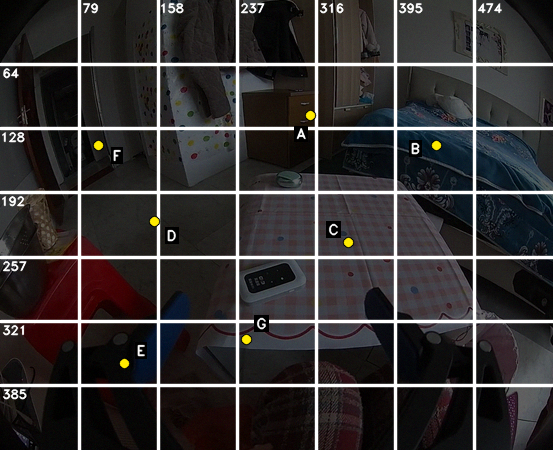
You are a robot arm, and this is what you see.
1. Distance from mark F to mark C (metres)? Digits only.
3.942
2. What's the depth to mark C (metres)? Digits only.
0.380
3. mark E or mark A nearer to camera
mark E
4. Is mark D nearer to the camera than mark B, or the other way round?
mark B
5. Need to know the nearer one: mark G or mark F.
mark G
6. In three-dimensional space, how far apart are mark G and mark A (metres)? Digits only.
1.632
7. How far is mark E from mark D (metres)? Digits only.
1.340
